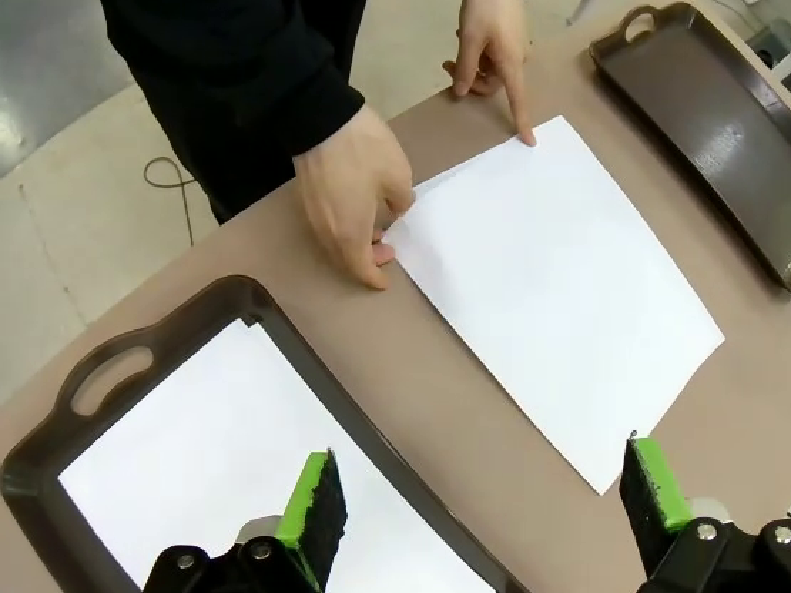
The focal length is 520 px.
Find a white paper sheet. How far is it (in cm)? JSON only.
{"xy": [523, 241], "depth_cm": 46.7}
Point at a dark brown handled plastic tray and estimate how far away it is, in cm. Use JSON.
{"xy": [689, 84], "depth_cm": 59.9}
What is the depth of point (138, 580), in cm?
29.7
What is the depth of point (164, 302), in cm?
37.2
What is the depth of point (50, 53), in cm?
130.5
